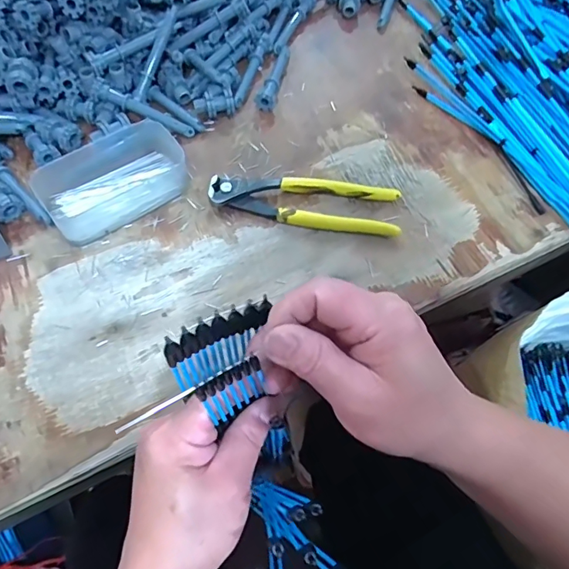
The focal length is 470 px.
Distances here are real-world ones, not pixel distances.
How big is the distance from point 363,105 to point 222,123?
5.82 inches

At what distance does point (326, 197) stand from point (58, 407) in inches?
10.73

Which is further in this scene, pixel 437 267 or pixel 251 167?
pixel 251 167

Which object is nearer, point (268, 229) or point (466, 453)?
point (466, 453)

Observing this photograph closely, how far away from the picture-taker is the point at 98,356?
1.125 ft

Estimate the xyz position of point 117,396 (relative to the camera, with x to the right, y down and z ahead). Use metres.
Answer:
(-0.117, 0.079, 0.328)

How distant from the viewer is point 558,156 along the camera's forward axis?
0.44m

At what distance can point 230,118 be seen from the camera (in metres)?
0.47

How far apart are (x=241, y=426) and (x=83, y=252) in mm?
223

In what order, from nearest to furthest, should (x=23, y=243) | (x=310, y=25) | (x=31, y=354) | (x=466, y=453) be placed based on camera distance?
(x=466, y=453) < (x=31, y=354) < (x=23, y=243) < (x=310, y=25)

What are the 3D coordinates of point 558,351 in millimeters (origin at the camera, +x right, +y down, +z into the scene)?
(396, 97, 676)

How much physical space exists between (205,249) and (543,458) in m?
0.28

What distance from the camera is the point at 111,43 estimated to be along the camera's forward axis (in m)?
0.45

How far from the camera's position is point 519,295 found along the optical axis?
3.354ft

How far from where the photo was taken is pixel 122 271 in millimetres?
379

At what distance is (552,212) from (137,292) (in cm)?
36.8

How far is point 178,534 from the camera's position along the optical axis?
0.702 ft

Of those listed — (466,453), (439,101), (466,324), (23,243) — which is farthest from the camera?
(466,324)

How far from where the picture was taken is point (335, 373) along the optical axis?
206mm

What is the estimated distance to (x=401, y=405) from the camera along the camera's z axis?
20.4 centimetres

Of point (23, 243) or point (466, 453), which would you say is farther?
point (23, 243)

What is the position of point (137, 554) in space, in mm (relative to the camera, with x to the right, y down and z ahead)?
(-69, 126, 218)

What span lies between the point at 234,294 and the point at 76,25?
0.31 meters
